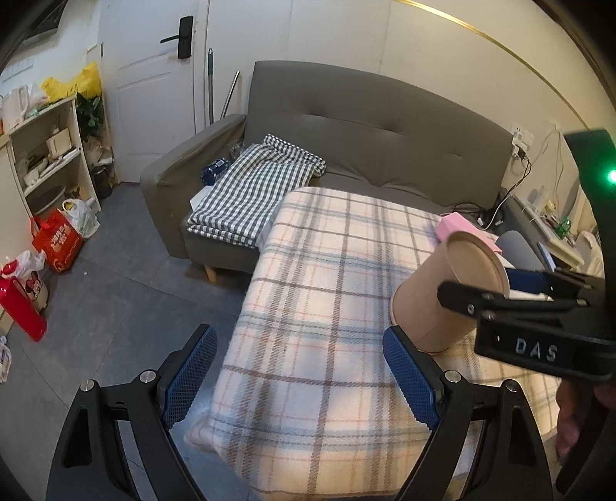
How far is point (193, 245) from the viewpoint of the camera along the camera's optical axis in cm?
66.5

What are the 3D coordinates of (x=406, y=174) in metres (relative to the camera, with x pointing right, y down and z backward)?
(0.432, -0.359, -0.835)

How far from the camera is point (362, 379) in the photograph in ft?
0.554

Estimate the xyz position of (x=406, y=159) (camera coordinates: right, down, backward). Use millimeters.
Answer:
(424, -412, -802)

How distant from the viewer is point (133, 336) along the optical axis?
0.656 metres

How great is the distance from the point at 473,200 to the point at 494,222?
0.467 feet

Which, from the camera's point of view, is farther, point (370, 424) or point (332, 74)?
point (332, 74)

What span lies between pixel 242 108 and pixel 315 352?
1.076 meters

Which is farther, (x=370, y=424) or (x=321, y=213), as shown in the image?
(x=321, y=213)

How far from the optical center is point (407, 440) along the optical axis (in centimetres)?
13.0

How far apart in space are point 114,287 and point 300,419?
3.290 feet

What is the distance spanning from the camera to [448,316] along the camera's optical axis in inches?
5.78

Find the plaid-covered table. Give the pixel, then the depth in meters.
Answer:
(327, 301), 0.220 meters

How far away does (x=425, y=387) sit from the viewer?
66mm

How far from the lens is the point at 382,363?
0.588 feet

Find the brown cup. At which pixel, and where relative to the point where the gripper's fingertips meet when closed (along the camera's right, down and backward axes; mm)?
(435, 297), offset (100, -10, -22)

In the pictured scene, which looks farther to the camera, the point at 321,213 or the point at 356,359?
the point at 321,213

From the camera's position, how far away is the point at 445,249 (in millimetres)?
147

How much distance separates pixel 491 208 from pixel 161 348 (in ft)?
4.726
